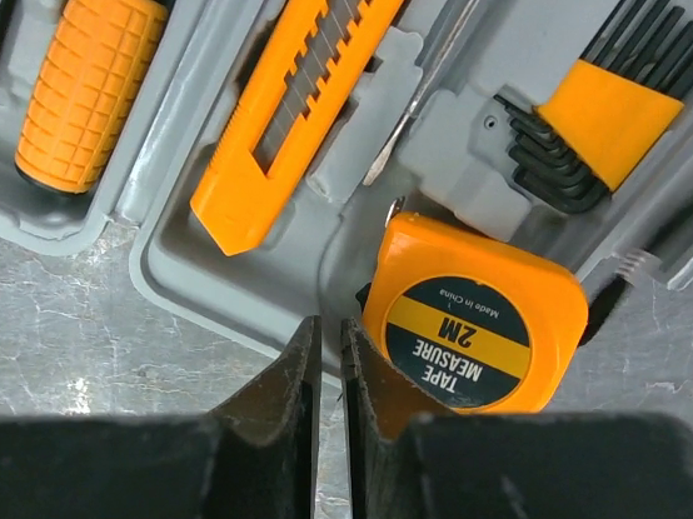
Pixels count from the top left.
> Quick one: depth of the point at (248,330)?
6 inches.
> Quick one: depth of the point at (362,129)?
5 inches.
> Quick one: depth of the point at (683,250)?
5 inches.
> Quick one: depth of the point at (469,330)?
5 inches.
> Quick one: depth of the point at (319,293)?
6 inches.
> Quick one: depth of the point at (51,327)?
7 inches.
